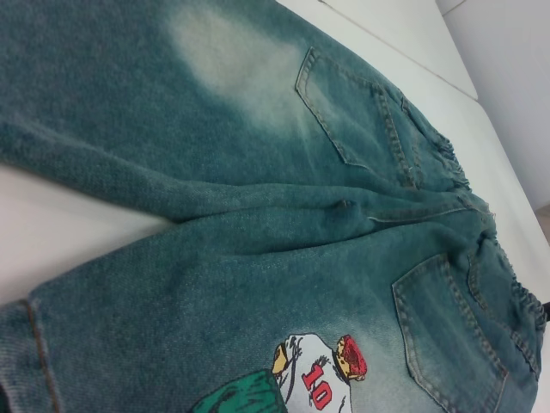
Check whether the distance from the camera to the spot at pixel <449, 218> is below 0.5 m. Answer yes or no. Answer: yes
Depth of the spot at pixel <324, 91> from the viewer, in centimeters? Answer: 41.5 cm
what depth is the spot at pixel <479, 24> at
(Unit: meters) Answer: 0.892 m
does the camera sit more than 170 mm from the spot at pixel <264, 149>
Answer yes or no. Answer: yes
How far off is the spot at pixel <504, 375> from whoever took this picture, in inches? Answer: 16.7 in
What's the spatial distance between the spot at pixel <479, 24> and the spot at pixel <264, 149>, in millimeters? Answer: 723 mm
